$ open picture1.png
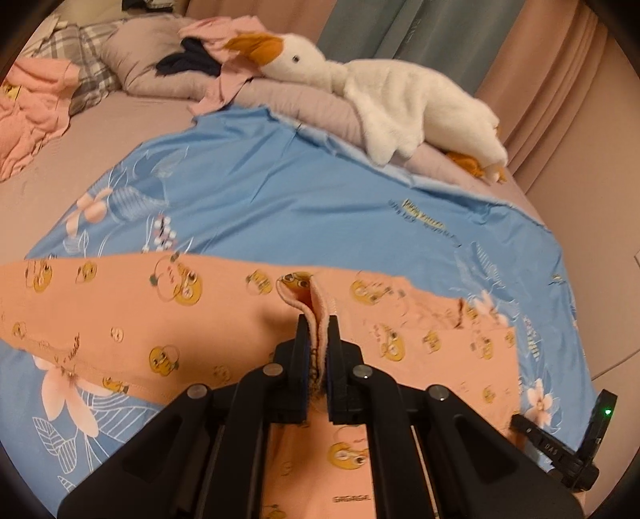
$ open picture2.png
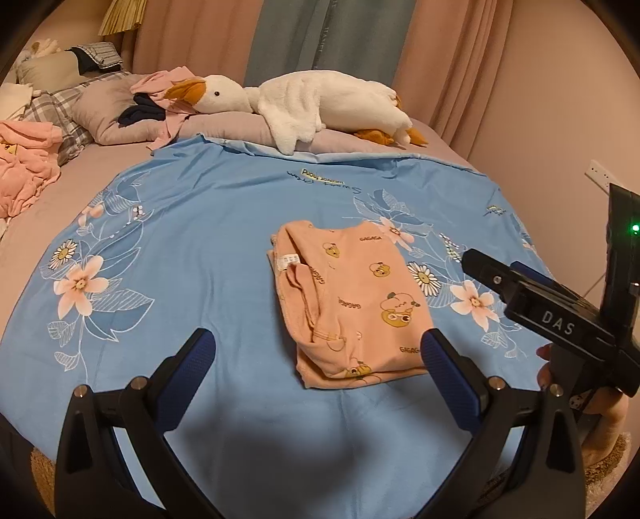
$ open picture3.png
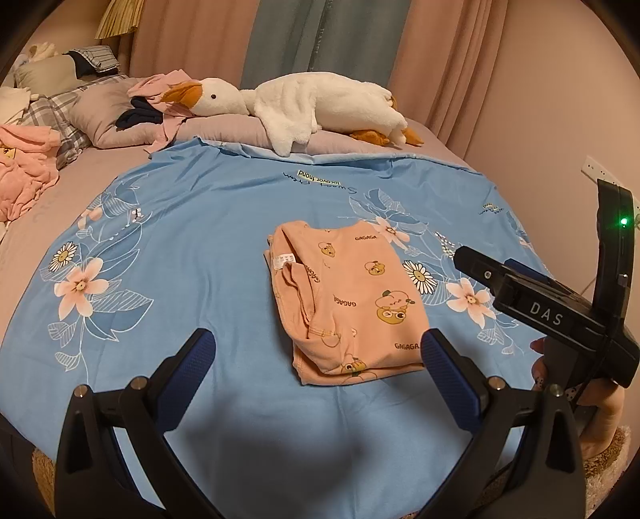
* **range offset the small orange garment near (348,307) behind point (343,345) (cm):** 5.9
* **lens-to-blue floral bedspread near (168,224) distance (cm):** 33.7
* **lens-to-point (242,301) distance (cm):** 27.2
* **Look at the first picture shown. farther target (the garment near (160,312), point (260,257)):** point (260,257)
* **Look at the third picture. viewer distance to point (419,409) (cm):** 21.2
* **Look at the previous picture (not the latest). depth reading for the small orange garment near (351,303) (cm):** 27.2
